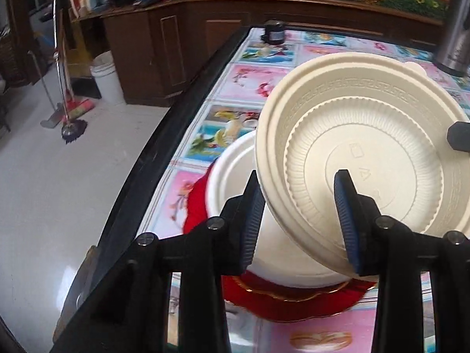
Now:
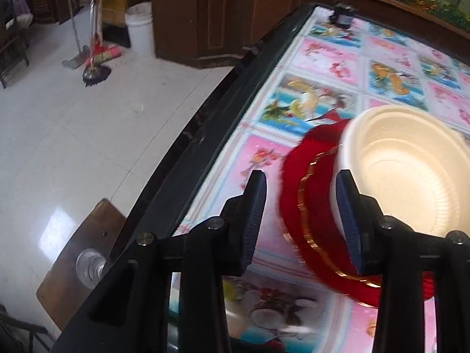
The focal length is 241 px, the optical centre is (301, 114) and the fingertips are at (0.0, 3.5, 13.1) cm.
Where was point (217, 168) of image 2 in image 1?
[152, 205]
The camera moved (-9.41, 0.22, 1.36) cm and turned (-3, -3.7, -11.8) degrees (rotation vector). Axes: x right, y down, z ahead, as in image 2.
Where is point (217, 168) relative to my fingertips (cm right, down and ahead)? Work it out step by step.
In image 1: (152, 205)
Lens distortion: too large to triangulate
Depth ≈ 23.8 cm
Right of the camera ≈ -8.9 cm
Down from the camera ≈ 5.7 cm
From the fingertips = (right, down, depth) - fingertips = (-8.9, 5.7, 23.8) - (0.0, 3.5, 13.1) = (-8.9, 2.2, 10.7) cm
Between the fingers? no
